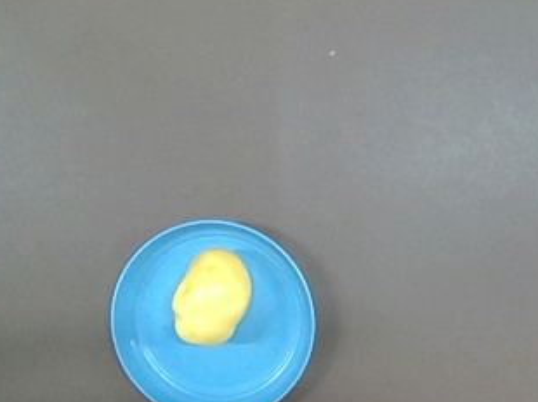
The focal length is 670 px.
Question: What gripper opening do I need for the yellow potato?
Answer: 65 millimeters.

Question: length the yellow potato please
Answer: 91 millimeters.

Question: Quick one: depth of the yellow potato?
Answer: 605 millimeters.

Question: For this image, determine the depth of the blue plate.
Answer: 667 millimeters.

